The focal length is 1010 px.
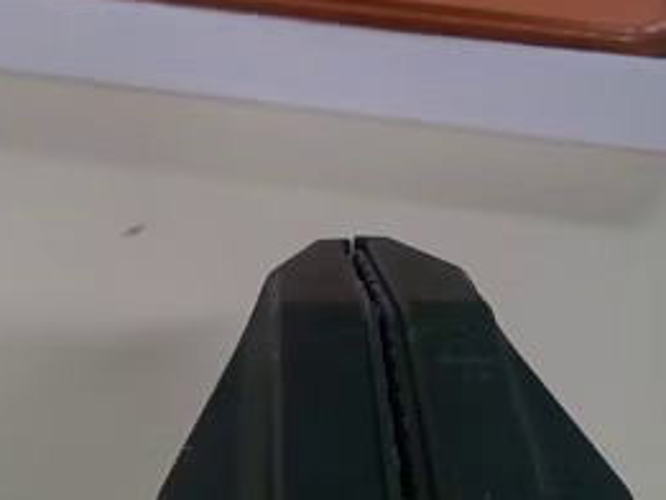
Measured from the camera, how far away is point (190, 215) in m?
0.155

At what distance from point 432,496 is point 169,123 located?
114mm

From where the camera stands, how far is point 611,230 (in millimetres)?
160

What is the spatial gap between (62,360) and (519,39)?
89 mm

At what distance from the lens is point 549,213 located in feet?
0.529

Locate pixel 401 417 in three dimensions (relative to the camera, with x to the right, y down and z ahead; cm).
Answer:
(0.4, 1.1, 6.8)

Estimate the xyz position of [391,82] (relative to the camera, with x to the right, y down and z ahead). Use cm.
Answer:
(0.9, -2.8, 16.6)

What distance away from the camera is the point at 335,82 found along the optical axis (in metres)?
0.167

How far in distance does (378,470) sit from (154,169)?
0.103 metres

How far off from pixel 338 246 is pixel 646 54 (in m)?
0.095

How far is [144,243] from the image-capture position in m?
0.151

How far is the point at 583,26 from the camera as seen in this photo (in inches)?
6.52

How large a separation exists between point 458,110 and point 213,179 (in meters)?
0.043

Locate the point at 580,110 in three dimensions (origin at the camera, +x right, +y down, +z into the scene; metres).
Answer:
(0.041, -0.023, 0.168)

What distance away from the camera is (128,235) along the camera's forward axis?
0.497ft

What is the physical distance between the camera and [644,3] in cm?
17.0

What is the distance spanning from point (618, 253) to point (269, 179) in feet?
0.181

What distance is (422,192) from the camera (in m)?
0.162
